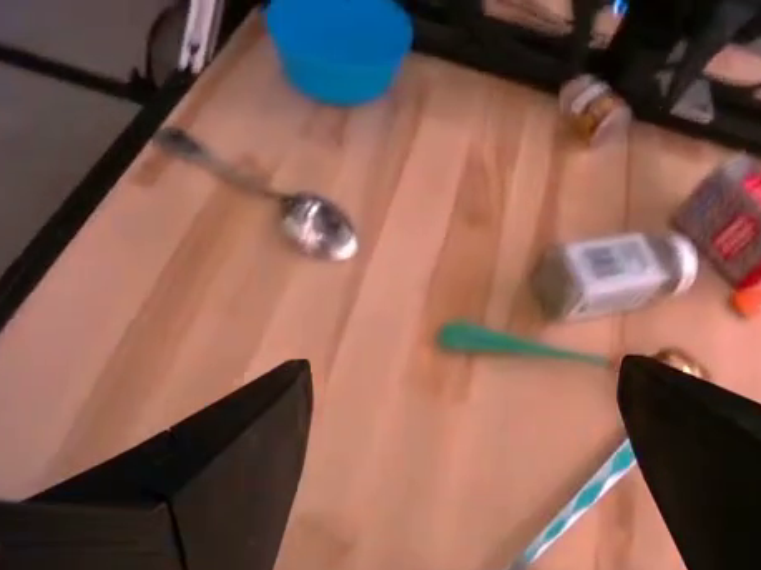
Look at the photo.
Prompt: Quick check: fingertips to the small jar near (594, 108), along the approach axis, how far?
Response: Looks like 15.6 inches.

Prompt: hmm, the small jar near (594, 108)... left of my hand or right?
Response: Right, I think.

